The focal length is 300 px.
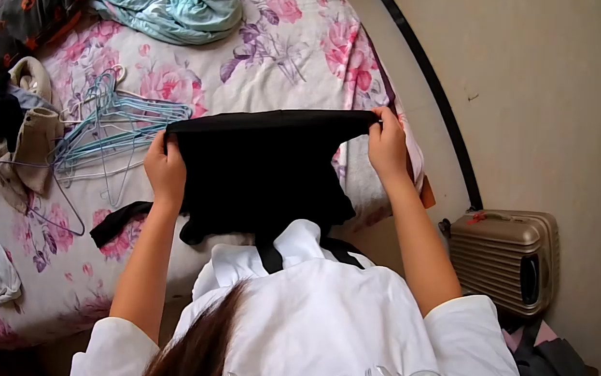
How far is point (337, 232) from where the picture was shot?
1036mm

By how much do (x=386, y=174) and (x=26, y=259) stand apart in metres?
1.066

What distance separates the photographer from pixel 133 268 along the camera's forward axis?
0.330 meters

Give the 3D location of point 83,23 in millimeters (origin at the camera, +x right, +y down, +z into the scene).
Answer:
(-739, -610, 720)

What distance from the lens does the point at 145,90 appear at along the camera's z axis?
0.736m

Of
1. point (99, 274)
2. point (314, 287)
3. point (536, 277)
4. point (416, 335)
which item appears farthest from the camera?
point (536, 277)

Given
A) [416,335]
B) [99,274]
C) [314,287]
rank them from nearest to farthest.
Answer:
[416,335]
[314,287]
[99,274]

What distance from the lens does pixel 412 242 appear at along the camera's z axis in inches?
15.55

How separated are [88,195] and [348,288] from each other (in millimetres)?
779

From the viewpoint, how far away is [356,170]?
82.7cm

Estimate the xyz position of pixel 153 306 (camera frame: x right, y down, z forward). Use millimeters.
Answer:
(-187, 152, 327)

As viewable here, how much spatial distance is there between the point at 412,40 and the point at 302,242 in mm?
1640

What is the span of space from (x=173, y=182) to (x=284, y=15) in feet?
2.299

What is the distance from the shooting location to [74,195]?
68.4cm

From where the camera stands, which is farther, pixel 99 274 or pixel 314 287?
pixel 99 274

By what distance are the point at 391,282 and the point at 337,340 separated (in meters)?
0.099

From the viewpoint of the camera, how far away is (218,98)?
0.775 meters

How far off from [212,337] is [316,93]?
28.90 inches

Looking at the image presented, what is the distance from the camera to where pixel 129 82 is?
0.729 metres

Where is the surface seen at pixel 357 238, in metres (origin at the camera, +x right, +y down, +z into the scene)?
(0.213, 0.182, 1.064)

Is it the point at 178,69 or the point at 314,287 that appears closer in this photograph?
the point at 314,287

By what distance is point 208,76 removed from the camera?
764 millimetres
